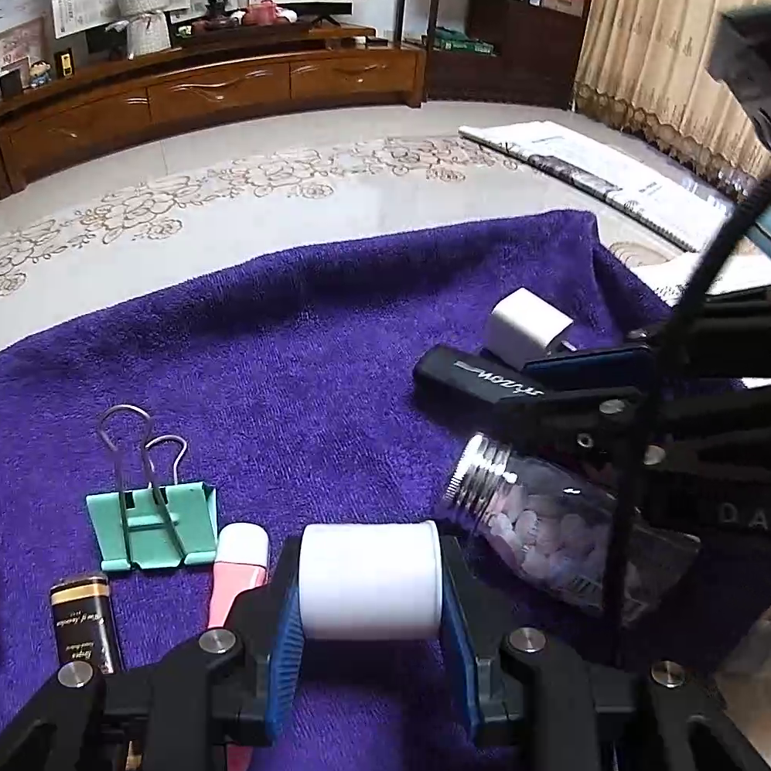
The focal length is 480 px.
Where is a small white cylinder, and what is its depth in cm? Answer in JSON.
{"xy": [370, 582], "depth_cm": 9.9}
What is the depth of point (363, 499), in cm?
16.1
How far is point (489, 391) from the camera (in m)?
0.166
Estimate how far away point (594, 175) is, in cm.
37.8
